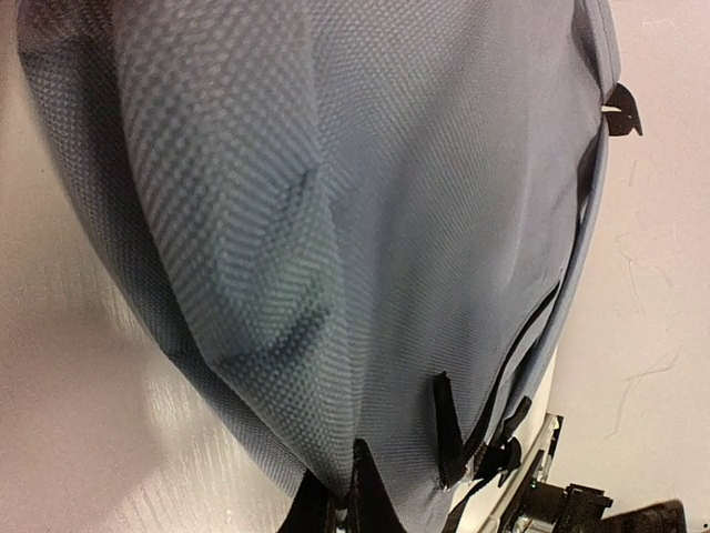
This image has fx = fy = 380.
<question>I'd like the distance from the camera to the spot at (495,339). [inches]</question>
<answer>6.4 in.</answer>
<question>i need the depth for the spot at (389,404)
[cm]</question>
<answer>11.6 cm.</answer>
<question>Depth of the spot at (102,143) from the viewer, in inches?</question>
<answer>2.4 in.</answer>
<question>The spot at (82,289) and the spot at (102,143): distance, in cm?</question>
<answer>3.2 cm.</answer>
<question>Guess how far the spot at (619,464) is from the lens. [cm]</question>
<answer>51.0 cm.</answer>
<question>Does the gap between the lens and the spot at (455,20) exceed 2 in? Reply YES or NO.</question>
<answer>YES.</answer>
